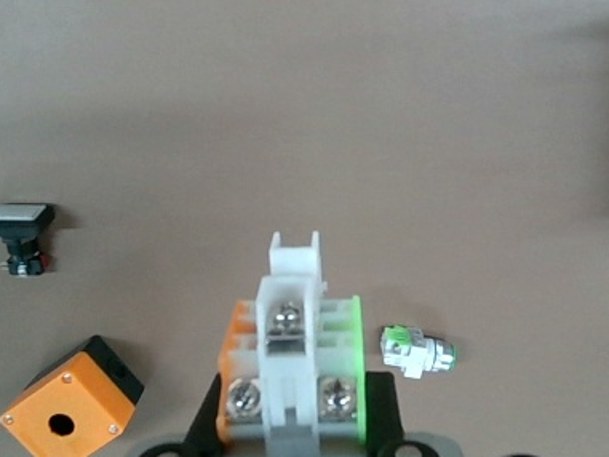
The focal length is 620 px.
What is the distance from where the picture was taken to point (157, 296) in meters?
0.570

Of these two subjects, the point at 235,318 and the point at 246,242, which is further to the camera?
the point at 246,242

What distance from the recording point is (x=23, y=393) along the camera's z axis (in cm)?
56.0

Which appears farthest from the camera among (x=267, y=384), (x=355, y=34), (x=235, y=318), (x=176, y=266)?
(x=176, y=266)

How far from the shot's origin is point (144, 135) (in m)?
0.521

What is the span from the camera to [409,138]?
51.3cm

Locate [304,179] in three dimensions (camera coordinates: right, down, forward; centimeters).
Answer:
(0.0, -4.2, 52.8)

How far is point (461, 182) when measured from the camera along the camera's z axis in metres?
0.524

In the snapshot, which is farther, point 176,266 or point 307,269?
point 176,266

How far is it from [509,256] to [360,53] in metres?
0.222

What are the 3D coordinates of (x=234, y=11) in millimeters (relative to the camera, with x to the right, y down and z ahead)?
(-56, -173, 484)

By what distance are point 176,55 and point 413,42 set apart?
19.2cm

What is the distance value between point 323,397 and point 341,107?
0.399m

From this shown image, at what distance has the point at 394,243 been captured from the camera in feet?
1.786

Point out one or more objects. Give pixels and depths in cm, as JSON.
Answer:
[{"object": "red button", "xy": [23, 243], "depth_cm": 53.6}]

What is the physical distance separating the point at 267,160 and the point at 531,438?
1.219ft

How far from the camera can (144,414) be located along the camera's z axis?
2.006ft

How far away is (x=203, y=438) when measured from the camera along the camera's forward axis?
133 millimetres
